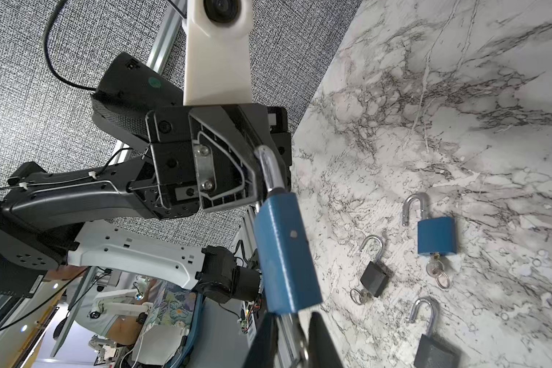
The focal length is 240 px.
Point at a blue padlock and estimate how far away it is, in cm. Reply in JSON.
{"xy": [436, 229], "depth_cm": 25.2}
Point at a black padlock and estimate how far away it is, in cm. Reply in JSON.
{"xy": [436, 360], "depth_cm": 21.4}
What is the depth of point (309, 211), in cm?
49.6
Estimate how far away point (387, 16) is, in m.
0.52
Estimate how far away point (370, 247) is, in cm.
33.4
